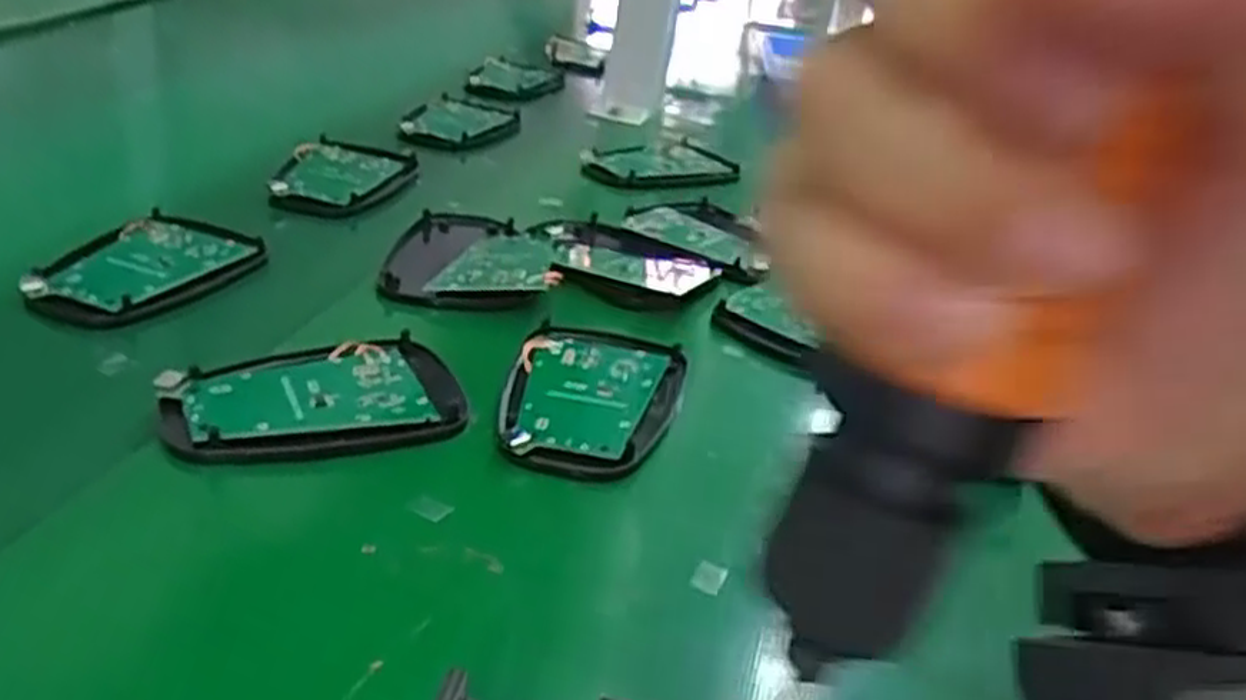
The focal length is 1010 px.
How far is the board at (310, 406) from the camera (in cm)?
34.4
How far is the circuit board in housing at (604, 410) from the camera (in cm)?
36.8
